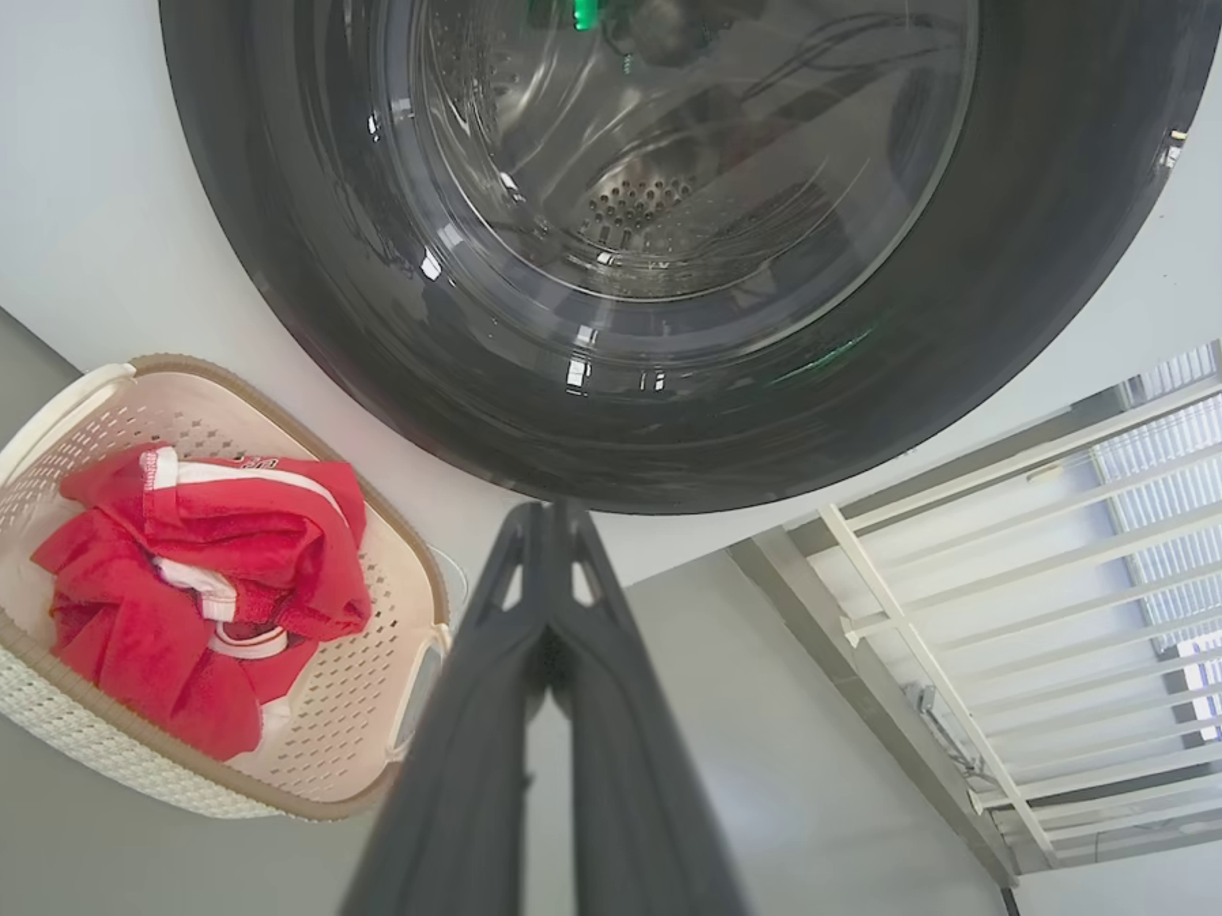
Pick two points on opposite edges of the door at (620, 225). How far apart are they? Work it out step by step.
Real size ~ 47.0 cm
Endpoints: (221, 225), (1142, 225)
Size in the image = 1142 - 221 = 921 px
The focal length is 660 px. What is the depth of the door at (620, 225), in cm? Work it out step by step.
Distance from the camera = focal length * real size / size in the image = 660 * 47.0 / 921 = 33.7 cm
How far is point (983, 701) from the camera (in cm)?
206.2
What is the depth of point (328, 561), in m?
0.419
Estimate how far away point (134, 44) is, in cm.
34.8
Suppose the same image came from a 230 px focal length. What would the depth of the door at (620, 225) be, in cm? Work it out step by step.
Distance from the camera = focal length * real size / size in the image = 230 * 47.0 / 921 = 11.7 cm
